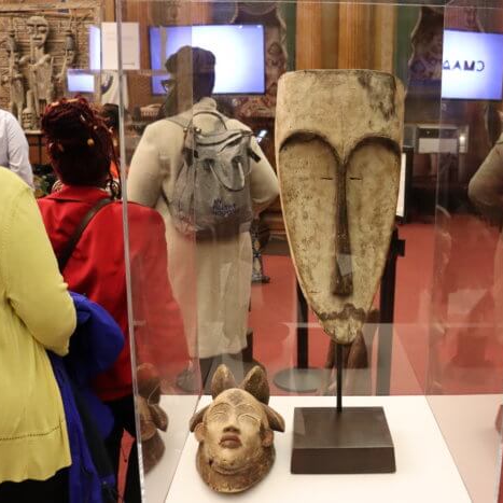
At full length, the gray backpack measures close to thirty-seven centimetres.
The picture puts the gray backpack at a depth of two hundred seventy-five centimetres.
